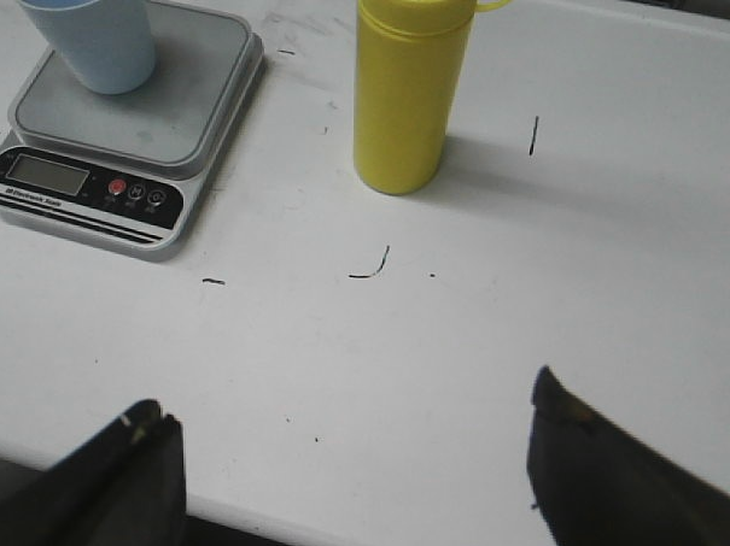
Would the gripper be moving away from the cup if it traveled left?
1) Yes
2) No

2

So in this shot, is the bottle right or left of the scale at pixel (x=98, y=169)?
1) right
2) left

1

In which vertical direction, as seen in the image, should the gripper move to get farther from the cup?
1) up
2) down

2

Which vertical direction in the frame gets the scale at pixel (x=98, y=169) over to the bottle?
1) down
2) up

2

